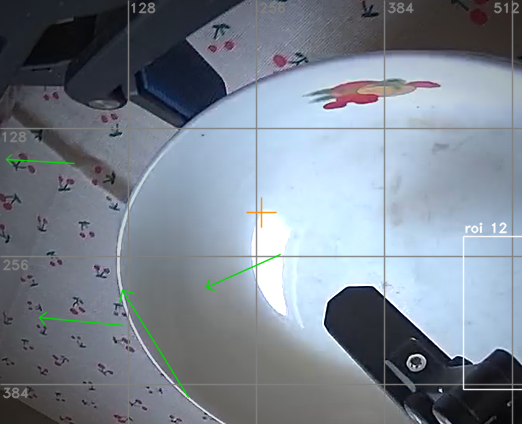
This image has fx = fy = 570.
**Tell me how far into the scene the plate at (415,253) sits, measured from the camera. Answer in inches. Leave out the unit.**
6.5

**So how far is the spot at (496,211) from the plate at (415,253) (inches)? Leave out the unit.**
1.1

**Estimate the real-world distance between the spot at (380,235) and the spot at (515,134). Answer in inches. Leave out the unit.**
2.0

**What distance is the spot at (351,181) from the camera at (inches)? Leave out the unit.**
6.2

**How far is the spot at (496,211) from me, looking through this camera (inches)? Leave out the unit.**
5.9

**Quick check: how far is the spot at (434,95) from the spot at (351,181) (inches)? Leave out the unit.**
1.6

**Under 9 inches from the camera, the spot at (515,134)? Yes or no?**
yes

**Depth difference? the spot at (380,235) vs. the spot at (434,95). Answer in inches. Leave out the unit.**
1.7

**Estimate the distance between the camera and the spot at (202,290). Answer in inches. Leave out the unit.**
7.0

